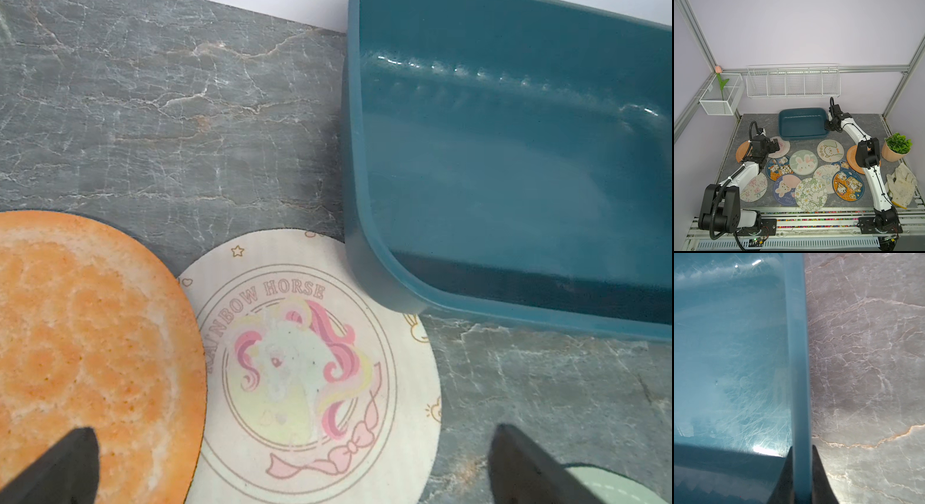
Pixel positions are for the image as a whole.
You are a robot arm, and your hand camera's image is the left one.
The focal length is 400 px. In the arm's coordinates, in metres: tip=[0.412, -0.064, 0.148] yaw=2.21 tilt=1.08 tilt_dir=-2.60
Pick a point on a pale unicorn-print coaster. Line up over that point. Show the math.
Pale unicorn-print coaster: at (299, 385)
Where the gripper would land: (234, 485)
Offset right in the picture ≈ 0.035 m
Offset up in the picture ≈ 0.047 m
Picture right, in the arm's axes = (cos(yaw), sin(yaw)) = (cos(2.21), sin(2.21)) = (-0.597, 0.803)
Picture up, in the arm's axes = (-sin(yaw), cos(yaw)) = (-0.803, -0.597)
Move = offset right × picture right + offset up × picture up = 0.035 × (-0.597, 0.803) + 0.047 × (-0.803, -0.597) = (-0.059, 0.000) m
New position = tip + move = (0.412, -0.064) + (-0.059, 0.000) = (0.353, -0.064) m
Length of the move = √((-0.059)² + 0.000²) = 0.059 m
Lined up before the move (within 0.02 m)? 0.059 ≥ 0.02, so no
